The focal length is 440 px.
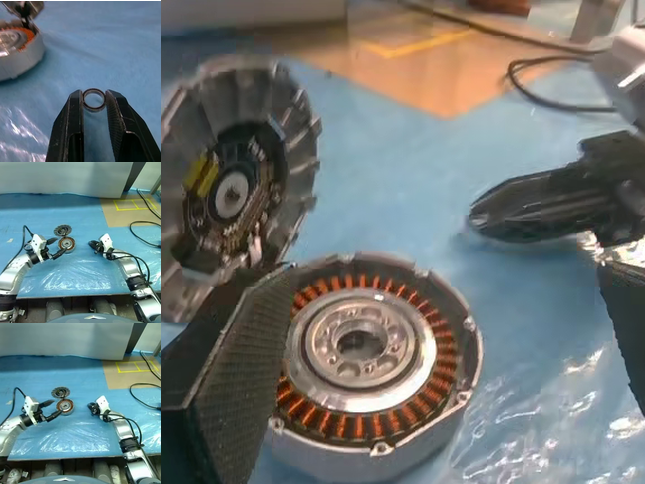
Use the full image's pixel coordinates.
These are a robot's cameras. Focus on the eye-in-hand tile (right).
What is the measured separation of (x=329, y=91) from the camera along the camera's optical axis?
0.43 meters

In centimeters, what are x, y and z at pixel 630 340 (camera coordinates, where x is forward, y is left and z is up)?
(8.8, -4.6, -2.0)

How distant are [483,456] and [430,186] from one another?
190 millimetres

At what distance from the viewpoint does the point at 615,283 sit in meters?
0.09

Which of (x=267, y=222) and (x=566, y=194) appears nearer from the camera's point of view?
(x=267, y=222)

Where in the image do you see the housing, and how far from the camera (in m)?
[364, 363], 0.164 m

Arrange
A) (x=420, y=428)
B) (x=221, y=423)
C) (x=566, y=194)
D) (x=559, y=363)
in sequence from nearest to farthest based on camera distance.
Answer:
(x=221, y=423), (x=420, y=428), (x=559, y=363), (x=566, y=194)

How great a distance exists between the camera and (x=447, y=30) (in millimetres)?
655

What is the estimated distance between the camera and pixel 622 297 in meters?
0.09

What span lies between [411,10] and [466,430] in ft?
2.39

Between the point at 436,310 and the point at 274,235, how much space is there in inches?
2.95

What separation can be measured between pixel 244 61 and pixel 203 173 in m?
0.04

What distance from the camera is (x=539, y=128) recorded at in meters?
0.41

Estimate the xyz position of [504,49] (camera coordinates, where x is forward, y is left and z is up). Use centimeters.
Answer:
(60.7, -14.2, 26.8)

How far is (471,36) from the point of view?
25.29 inches

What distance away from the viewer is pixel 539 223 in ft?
0.82

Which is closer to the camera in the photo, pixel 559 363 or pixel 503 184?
pixel 559 363

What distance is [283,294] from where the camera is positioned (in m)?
0.09
